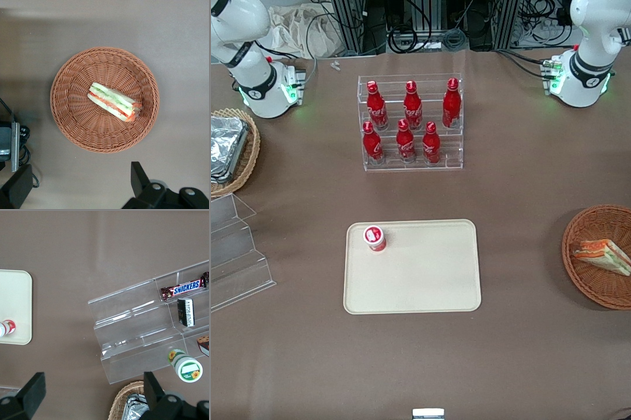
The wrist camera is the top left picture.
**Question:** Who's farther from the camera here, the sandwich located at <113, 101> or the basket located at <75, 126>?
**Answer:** The basket.

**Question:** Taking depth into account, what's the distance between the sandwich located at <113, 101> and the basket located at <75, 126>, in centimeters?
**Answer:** Approx. 16 centimeters.

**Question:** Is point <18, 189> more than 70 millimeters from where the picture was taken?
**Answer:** Yes.

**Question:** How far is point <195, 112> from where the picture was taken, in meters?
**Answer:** Approx. 0.51 meters.

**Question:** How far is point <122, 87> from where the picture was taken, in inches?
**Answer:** Approx. 19 inches.

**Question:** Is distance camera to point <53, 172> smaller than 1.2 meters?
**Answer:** Yes.

